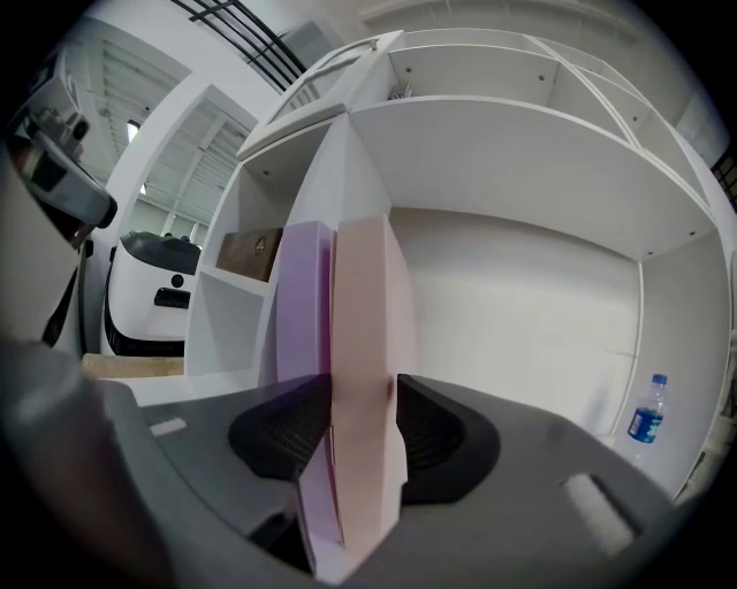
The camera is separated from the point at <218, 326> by 12.3in.
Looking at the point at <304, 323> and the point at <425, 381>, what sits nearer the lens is the point at <425, 381>.
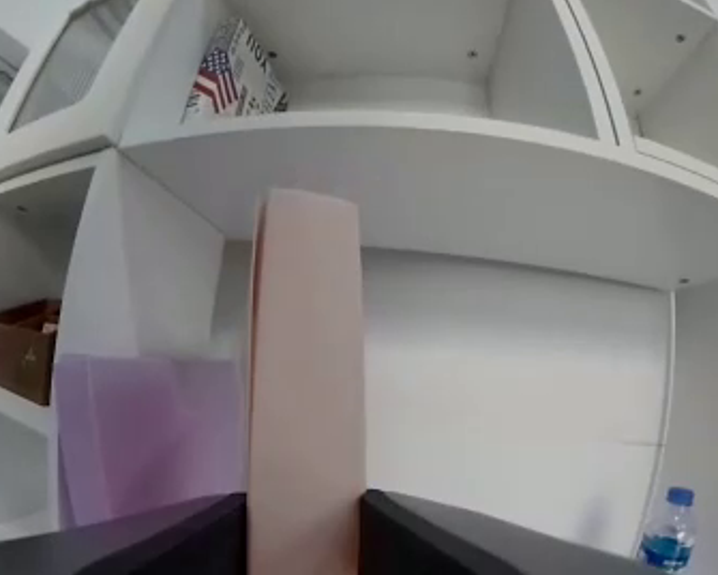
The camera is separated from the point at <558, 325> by 17.0in.
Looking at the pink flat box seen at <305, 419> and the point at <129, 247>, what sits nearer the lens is the pink flat box seen at <305, 419>.
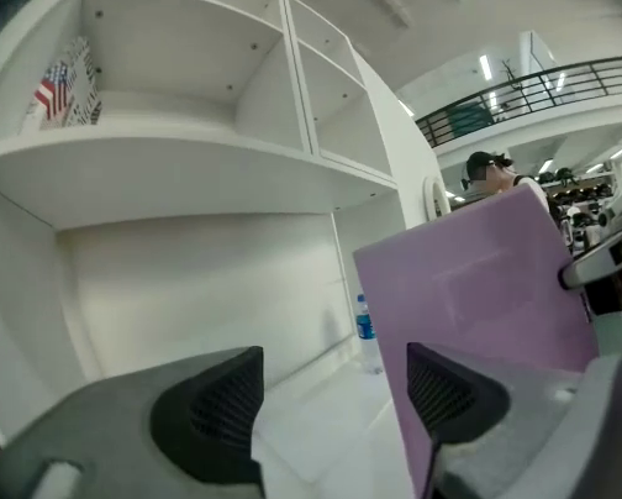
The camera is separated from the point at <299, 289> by 20.5in.
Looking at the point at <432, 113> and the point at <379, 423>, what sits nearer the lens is the point at <379, 423>.
